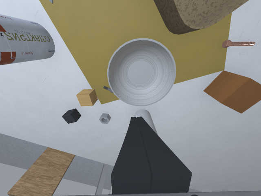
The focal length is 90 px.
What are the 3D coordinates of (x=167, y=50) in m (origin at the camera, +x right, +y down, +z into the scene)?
(0.069, -0.088, 0.169)

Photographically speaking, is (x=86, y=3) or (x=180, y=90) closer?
(x=86, y=3)

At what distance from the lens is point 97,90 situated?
0.27m

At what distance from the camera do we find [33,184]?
928mm

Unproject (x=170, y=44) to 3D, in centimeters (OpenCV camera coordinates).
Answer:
(8.9, -11.7, 20.1)

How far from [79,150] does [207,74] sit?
1.929ft

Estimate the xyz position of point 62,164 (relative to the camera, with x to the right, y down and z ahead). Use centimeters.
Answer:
(-85.0, 82.5, 113.4)

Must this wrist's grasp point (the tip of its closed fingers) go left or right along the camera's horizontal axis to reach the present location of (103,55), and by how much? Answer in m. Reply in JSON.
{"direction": "left", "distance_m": 0.073}

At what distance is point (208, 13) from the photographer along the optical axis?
0.17 m

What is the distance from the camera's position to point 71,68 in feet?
0.80

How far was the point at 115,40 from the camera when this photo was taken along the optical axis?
0.670 feet

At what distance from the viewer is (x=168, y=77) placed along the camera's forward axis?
0.21 m

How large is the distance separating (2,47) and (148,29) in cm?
24.2

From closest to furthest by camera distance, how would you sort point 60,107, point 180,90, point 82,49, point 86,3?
point 86,3, point 82,49, point 180,90, point 60,107

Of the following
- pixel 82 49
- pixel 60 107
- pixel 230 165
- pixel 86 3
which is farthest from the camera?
pixel 230 165

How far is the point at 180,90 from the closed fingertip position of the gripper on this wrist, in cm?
19.1

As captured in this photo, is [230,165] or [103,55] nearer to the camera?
[103,55]

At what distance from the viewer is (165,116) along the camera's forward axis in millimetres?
304

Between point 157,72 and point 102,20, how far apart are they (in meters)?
0.16

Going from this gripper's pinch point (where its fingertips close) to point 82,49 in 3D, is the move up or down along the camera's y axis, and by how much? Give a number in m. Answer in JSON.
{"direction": "up", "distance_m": 0.149}

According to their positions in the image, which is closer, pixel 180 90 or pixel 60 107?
pixel 180 90

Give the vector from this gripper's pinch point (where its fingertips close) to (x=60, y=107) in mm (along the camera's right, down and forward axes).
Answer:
(-252, 1, 191)

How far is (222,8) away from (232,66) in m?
0.14

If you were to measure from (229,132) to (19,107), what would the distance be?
75.5cm

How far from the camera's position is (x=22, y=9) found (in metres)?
0.19

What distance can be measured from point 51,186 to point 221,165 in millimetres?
1509

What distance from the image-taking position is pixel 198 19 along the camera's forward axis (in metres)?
0.17
